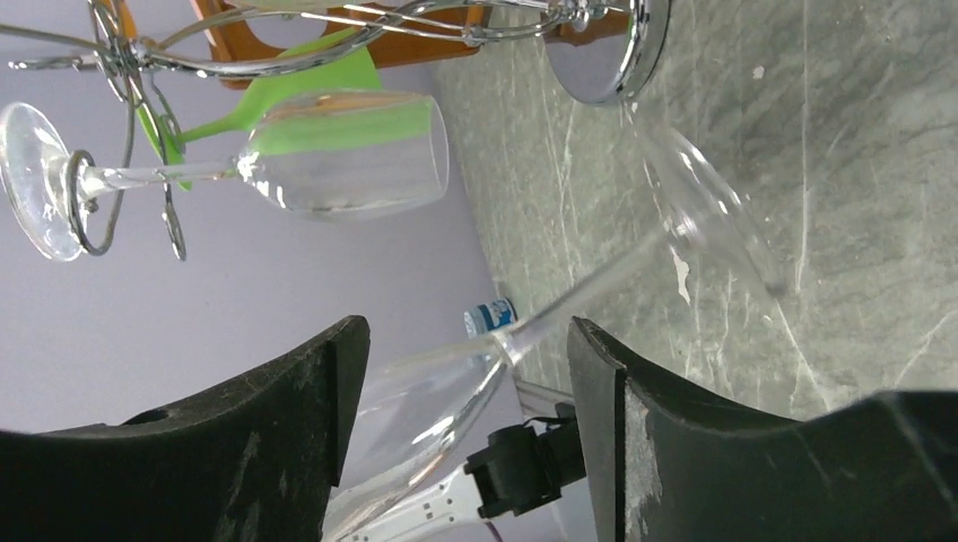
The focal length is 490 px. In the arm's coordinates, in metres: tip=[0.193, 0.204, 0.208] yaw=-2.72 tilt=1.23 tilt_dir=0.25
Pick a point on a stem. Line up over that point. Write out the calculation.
Stem: pixel (101, 180)
Going straight down, the gripper lands at: (927, 206)
Offset right in the image ≈ -0.142 m
Offset up in the image ≈ 0.000 m
Image right, in the arm's axes = (cos(yaw), sin(yaw)) = (cos(-2.72), sin(-2.72)) = (-0.912, -0.409)
Image up, in the arm's axes = (-sin(yaw), cos(yaw)) = (0.409, -0.912)
Move = offset right × image right + offset up × image up = -0.142 × (-0.912, -0.409) + 0.000 × (0.409, -0.912) = (0.130, 0.058) m
Target = tip + move = (0.193, 0.204) + (0.130, 0.058) = (0.323, 0.262) m
Length of the move = √(0.130² + 0.058²) = 0.142 m
Lined up before the move (within 0.02 m)? 0.142 ≥ 0.02, so no
